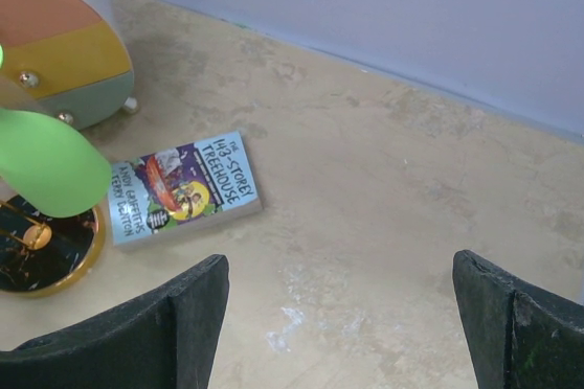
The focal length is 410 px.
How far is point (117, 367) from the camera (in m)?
0.08
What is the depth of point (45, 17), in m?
0.46
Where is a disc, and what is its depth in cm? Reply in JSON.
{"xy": [43, 272], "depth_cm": 52.1}
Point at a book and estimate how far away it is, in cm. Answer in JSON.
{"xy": [186, 186], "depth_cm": 57.6}
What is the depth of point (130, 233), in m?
0.54
